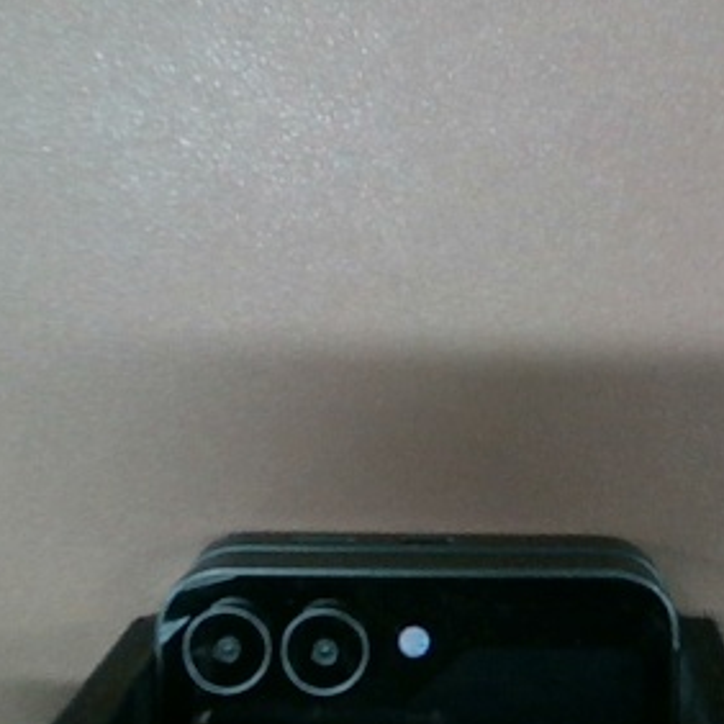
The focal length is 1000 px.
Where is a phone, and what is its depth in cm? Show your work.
Location: (394, 707)
Endpoints: (160, 709), (676, 709)
Size in pixels = 676 − 160 = 516 px
Physical size ≈ 6.9 cm
Distance = focal length × physical size ÷ size in pixels = 1000 × 6.9 ÷ 516 = 13.4 cm
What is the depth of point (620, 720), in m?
0.134
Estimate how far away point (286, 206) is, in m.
0.147
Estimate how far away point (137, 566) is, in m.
0.149
